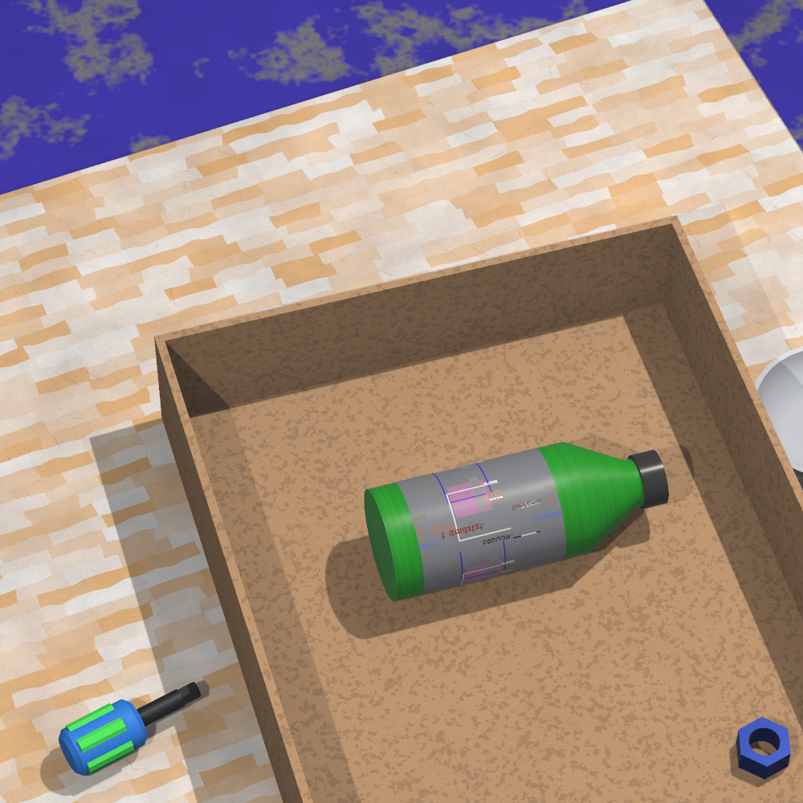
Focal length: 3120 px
Calculate the distance from the bottle at (503, 515) to the surface at (737, 764). (Unit: m) Digits only.
Answer:
0.18
Estimate how far the nut at (769, 735) lies from the screwdriver at (116, 730) in the physical scene. (Unit: m) Digits only.
Answer:
0.34
How far does the camera sit from the bottle at (503, 515)? (Unit: m) Digits only.
Answer:
1.64
Is the nut at (769, 735) more than 0.74 metres from where the picture was taken? Yes or no?
Answer:
Yes.
Is the screwdriver at (116, 730) less than 3 metres from the camera? Yes or no?
Answer:
Yes.
Is distance camera to the surface at (586, 699) smaller than 3.6 metres? Yes or no?
Answer:
Yes.
